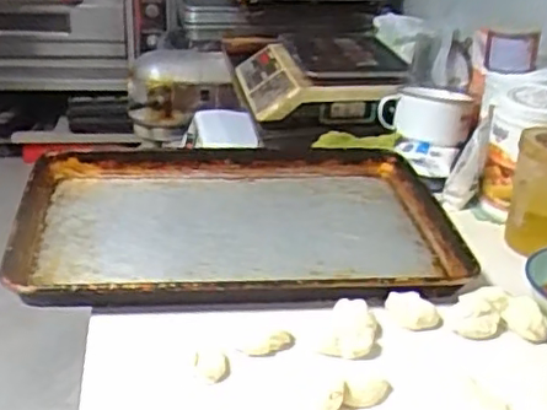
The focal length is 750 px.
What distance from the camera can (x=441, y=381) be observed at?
32.25 inches

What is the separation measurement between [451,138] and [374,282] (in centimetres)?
54.5

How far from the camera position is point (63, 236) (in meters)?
1.092

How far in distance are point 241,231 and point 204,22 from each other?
3.969 feet

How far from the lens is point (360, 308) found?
35.87 inches

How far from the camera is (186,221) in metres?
1.146

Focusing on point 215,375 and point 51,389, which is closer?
point 215,375

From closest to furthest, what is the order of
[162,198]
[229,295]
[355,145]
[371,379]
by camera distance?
[371,379], [229,295], [162,198], [355,145]

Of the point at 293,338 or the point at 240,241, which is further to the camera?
the point at 240,241

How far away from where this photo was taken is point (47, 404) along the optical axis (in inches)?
80.79

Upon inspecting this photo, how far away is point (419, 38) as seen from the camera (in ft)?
5.373

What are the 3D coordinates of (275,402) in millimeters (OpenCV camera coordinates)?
(3, 209, 799)

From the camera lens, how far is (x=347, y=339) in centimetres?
87.6

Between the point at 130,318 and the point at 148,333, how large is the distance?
1.52 inches

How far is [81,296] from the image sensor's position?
0.928m

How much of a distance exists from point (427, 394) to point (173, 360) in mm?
281

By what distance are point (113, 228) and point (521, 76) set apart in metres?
0.666

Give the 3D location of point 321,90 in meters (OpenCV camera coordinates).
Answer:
(0.092, -0.220, 1.448)

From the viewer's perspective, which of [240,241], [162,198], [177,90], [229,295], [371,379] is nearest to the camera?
[371,379]

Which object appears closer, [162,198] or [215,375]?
[215,375]

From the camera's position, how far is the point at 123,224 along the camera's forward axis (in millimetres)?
1146

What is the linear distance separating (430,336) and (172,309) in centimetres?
31.7

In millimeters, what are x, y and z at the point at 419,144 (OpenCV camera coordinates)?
(262, -109, 1358)
